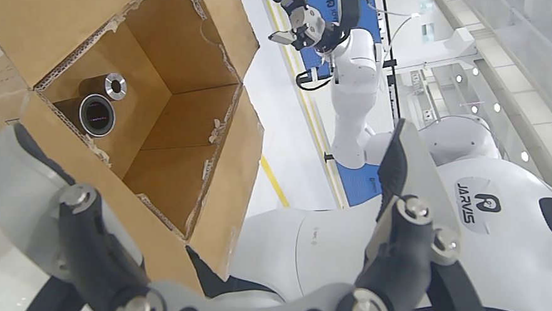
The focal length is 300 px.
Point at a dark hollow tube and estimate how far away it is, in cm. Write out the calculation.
Pixel: (97, 113)
Endpoints: (76, 97), (109, 132)
Span in pixels = √((109 - 76)² + (132 - 97)²) = 48 px
True span ≈ 5.4 cm
Depth = focal length · true span / span in pixels = 300 · 5.4 / 48 = 33.8 cm
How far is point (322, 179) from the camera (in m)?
4.152
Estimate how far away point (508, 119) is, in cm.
509.1
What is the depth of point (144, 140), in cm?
50.8
